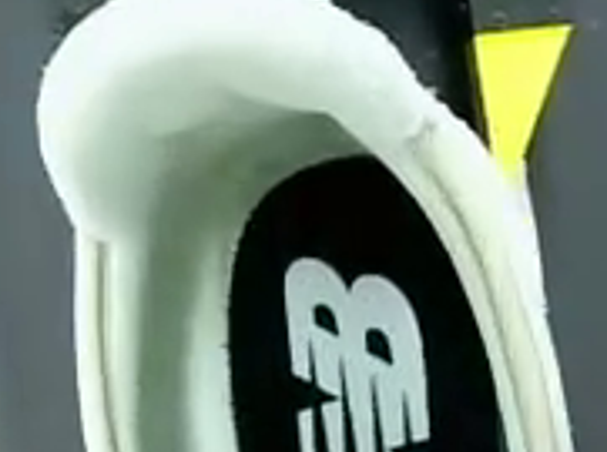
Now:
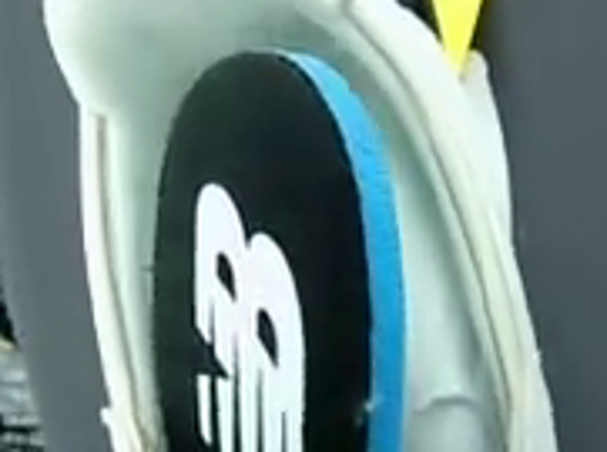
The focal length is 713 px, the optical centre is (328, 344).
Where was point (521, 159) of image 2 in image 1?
[554, 259]
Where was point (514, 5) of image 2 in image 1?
[563, 98]
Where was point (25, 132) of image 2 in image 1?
[7, 186]
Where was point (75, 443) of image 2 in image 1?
out of view
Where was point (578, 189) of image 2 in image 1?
out of view
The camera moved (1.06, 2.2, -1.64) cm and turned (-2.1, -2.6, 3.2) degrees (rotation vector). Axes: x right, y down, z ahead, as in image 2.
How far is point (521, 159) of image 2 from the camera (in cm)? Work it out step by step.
Same point in image 1: (554, 259)
Lens distortion: too large to triangulate
Depth by eye ≈ 18.9 cm
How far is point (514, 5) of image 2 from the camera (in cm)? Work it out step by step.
Same point in image 1: (563, 98)
Lens distortion: too large to triangulate
Depth by eye ≈ 18.4 cm
